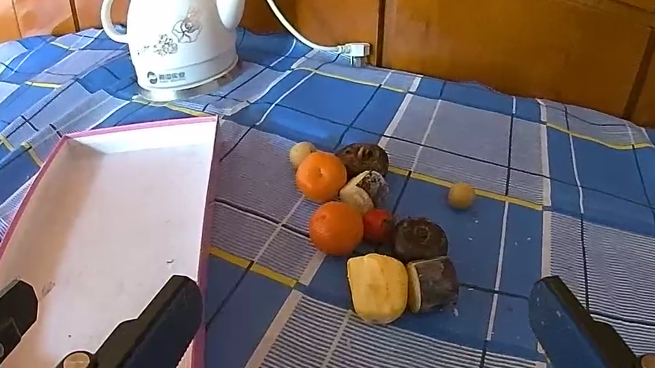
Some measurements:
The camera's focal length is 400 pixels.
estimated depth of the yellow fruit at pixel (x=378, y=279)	24.6 cm
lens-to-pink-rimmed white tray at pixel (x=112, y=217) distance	29.4 cm
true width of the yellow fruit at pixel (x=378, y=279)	3.7 cm
